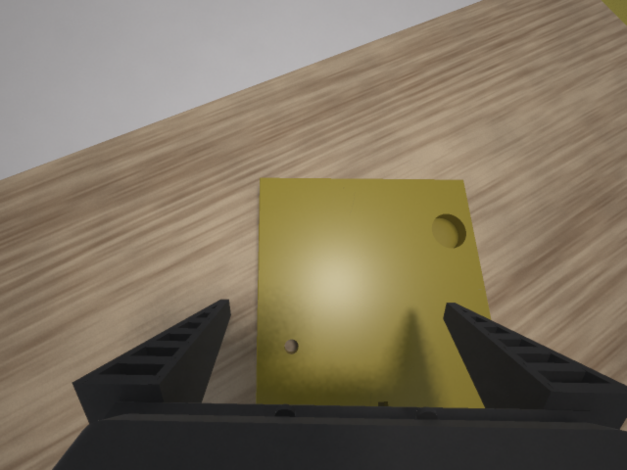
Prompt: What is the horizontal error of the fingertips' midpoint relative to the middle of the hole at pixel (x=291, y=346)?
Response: 2.8 cm.

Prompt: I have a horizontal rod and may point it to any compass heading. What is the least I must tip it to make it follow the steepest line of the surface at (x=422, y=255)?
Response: 0 deg.

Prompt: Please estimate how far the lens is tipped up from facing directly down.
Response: 16 deg.

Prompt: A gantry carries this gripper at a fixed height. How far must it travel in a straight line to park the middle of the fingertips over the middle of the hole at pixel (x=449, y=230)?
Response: 8.9 cm.

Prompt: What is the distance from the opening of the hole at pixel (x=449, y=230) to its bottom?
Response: 0.8 cm.

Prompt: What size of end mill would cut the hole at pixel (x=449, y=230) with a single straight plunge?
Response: 2.2 cm.

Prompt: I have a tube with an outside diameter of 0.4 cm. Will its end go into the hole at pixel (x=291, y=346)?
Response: Yes.

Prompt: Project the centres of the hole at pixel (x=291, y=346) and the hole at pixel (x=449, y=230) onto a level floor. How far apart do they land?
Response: 11.7 cm.

